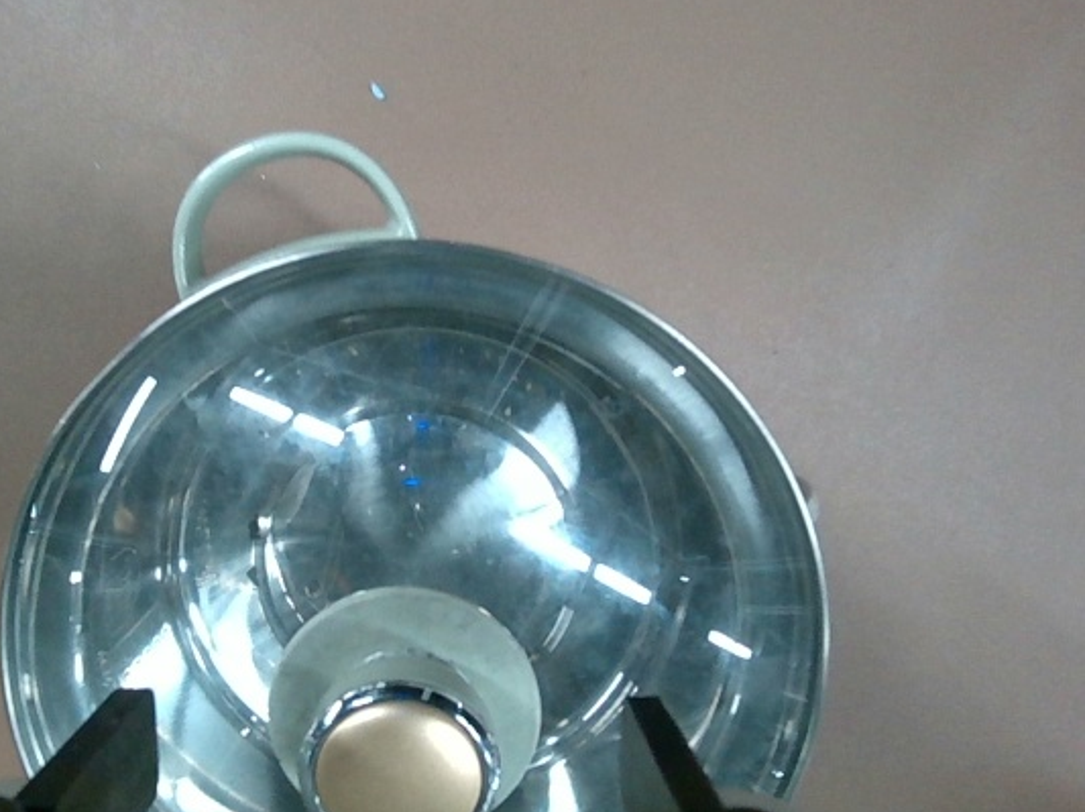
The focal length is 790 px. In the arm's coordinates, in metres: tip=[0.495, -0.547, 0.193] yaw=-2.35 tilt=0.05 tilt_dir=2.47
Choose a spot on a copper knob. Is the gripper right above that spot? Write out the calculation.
Copper knob: at (404, 762)
Going straight down, the gripper lands at: (394, 705)
Offset right in the picture ≈ 0.002 m
Offset up in the picture ≈ -0.013 m
Picture right, in the arm's axes = (cos(yaw), sin(yaw)) = (cos(-2.35), sin(-2.35)) = (-0.703, -0.711)
Picture up, in the arm's axes = (-sin(yaw), cos(yaw)) = (0.711, -0.703)
Move = offset right × picture right + offset up × picture up = 0.002 × (-0.703, -0.711) + (-0.013) × (0.711, -0.703) = (-0.011, 0.008) m
New position = tip + move = (0.495, -0.547) + (-0.011, 0.008) = (0.484, -0.539) m
Distance to move = √((-0.011)² + 0.008²) = 0.014 m
Lined up (within 0.02 m)? 0.014 < 0.02, so yes
